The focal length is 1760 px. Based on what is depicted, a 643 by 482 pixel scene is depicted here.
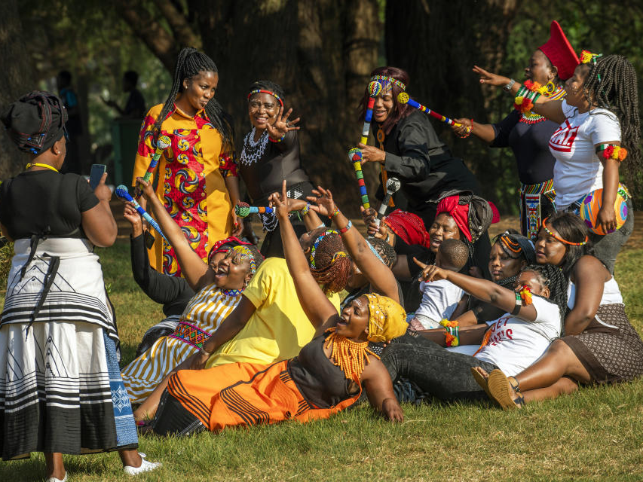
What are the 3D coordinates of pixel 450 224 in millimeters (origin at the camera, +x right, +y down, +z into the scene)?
(918, -115, 12519)

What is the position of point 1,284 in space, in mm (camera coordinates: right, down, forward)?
(-2315, 314, 12719)

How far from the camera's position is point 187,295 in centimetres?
1224

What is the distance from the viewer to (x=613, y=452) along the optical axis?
28.2ft

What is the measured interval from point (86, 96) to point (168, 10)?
25.1 metres

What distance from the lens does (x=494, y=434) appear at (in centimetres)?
917

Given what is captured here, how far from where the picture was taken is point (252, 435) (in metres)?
9.29

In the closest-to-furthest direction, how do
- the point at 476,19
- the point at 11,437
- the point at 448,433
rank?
the point at 11,437 → the point at 448,433 → the point at 476,19

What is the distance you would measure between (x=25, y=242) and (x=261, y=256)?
356 centimetres

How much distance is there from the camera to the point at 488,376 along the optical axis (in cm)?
965

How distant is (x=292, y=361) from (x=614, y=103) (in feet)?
11.3

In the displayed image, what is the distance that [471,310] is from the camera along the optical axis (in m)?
11.9

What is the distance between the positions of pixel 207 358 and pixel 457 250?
228 cm

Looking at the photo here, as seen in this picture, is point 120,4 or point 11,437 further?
point 120,4

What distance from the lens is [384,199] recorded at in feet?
45.0

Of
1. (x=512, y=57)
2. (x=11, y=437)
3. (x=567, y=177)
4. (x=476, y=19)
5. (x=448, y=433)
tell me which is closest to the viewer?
(x=11, y=437)

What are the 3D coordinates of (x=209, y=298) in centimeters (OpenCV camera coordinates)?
(-70, 36, 1095)

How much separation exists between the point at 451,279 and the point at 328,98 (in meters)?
13.4

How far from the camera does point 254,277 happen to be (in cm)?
1000

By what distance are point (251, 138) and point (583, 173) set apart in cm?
266

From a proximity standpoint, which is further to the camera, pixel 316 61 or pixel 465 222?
pixel 316 61

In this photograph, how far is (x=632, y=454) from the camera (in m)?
8.53

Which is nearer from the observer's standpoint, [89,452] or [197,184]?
[89,452]
